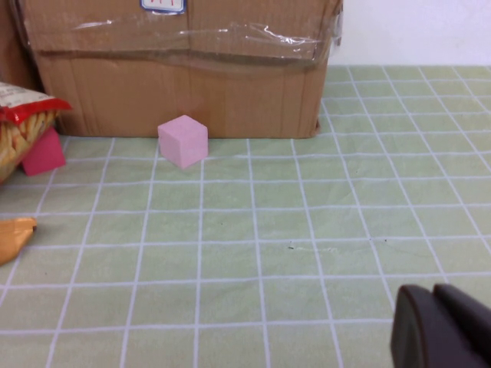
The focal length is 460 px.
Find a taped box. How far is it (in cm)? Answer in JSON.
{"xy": [184, 85], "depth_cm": 46.6}
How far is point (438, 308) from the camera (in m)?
0.100
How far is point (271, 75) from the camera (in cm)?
46.1
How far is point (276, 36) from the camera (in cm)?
42.6
